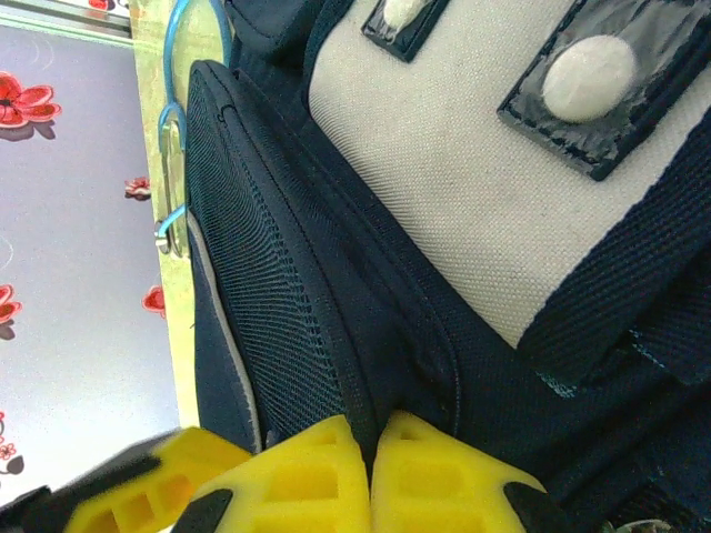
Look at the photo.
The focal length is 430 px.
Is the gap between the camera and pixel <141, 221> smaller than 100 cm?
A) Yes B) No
A
